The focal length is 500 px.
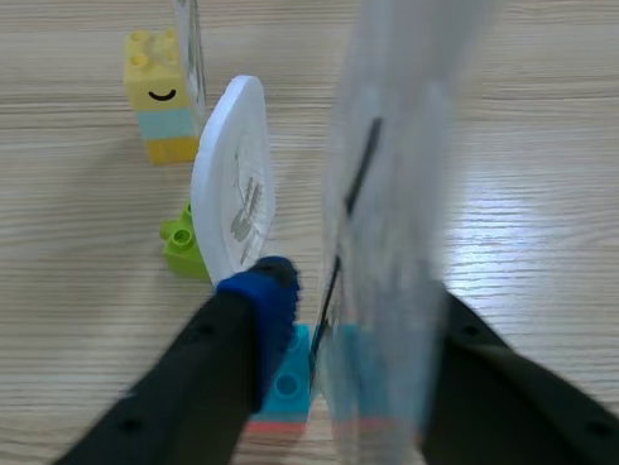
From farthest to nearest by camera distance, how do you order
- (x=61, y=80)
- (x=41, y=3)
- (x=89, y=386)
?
(x=41, y=3) > (x=61, y=80) > (x=89, y=386)

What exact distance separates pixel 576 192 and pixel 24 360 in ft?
0.947

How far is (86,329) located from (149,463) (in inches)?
6.73

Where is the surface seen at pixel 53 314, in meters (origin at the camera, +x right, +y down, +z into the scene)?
(-0.121, 0.039, 0.227)

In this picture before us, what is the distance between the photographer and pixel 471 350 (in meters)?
0.106

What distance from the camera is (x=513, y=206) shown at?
0.266 metres

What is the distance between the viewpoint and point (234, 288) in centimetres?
13.2

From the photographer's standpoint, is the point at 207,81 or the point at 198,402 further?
the point at 207,81

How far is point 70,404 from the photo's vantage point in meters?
0.205

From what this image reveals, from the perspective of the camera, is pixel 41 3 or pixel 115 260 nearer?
pixel 115 260

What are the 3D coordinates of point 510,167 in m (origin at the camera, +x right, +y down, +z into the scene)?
(0.111, -0.036, 0.280)

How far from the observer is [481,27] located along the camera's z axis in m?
0.344

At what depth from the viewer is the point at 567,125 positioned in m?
0.298

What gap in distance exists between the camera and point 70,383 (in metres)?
0.210

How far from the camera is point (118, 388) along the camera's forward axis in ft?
0.686

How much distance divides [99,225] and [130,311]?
5.4 cm

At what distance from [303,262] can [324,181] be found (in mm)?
52

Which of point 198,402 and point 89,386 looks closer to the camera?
point 198,402

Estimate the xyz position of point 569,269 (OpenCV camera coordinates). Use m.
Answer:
(0.126, 0.018, 0.246)

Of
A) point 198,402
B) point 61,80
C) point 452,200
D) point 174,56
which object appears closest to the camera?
point 198,402

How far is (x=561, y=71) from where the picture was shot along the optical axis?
1.058 ft

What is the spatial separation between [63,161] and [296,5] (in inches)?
7.57

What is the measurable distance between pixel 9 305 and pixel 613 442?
0.244 metres
